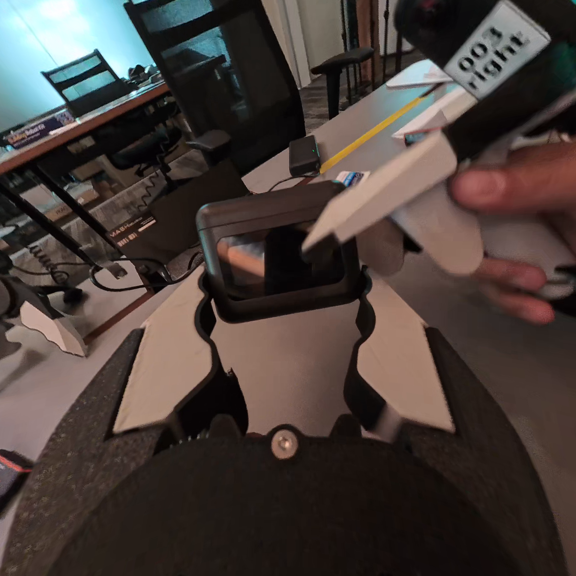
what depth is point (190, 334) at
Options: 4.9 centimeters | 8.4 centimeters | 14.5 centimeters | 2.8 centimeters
8.4 centimeters
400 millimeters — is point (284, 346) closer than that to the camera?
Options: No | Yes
Yes
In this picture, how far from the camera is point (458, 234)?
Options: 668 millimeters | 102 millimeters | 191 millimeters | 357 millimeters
102 millimeters
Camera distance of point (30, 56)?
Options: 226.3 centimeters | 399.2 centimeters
226.3 centimeters
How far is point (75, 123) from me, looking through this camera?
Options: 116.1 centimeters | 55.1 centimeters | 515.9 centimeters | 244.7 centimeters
116.1 centimeters
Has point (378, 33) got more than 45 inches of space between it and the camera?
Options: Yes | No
Yes
